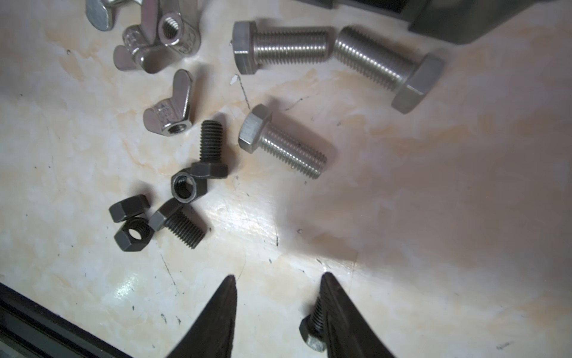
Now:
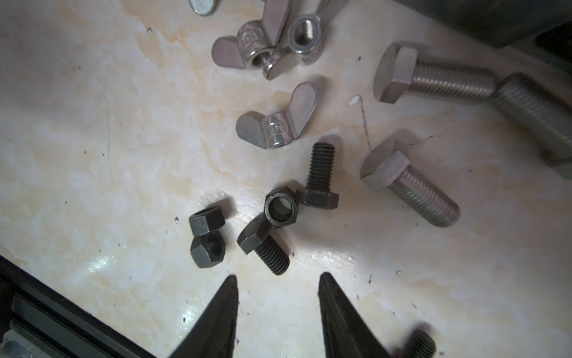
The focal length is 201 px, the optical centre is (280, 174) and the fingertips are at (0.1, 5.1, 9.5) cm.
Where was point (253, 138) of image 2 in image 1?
[156, 128]
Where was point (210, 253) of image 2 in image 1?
[132, 237]
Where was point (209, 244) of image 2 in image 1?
[137, 230]
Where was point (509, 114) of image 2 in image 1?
[350, 64]
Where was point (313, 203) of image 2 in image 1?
[197, 174]
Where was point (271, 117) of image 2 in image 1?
[160, 105]
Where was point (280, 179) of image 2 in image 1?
[187, 161]
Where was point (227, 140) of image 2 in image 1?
[141, 135]
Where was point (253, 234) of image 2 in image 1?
[158, 212]
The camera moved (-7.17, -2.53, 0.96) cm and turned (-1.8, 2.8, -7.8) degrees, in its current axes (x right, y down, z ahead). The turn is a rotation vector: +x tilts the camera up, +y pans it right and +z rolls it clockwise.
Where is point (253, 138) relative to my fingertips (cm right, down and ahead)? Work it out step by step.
Same point in image 1: (156, 128)
Lens distortion: small
With the camera's turn undone = (156, 128) rotated by (1.8, -2.8, 7.8) degrees = (149, 102)
Shift in x = 149 − 253 = -104 px
Pixels from centre = 149 − 280 = -131 px
Depth = (focal length × move right − pixels from centre × move ahead) ÷ shift = (201 × (-7.17) − (-131) × 0.96) ÷ (-104) = (-1441.17 − (-125.76)) ÷ (-104) = -1315.41 ÷ (-104) = 12.6 cm
Right of the camera ≈ -1.7 cm
Down from the camera ≈ -2.1 cm
From the fingertips = (right, down, depth) − fingertips = (-1.7, -2.1, 12.6) − (0.1, 5.1, 9.5) = (-1.8, -7.2, 3.1) cm
Is that point where the fingertips would close? no
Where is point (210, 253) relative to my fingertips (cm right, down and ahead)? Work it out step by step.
Same point in image 1: (132, 237)
Lens distortion: small
With the camera's turn undone = (132, 237) rotated by (1.8, -2.8, 7.8) degrees = (110, 211)
Shift in x = 110 − 210 = -100 px
Pixels from centre = 110 − 280 = -170 px
Depth = (focal length × move right − pixels from centre × move ahead) ÷ shift = (201 × (-7.17) − (-170) × 0.96) ÷ (-100) = (-1441.17 − (-163.2)) ÷ (-100) = -1277.97 ÷ (-100) = 12.8 cm
Right of the camera ≈ -4.4 cm
Down from the camera ≈ 4.7 cm
From the fingertips = (right, down, depth) − fingertips = (-4.4, 4.7, 12.8) − (0.1, 5.1, 9.5) = (-4.5, -0.4, 3.3) cm
Is that point where the fingertips would close? no
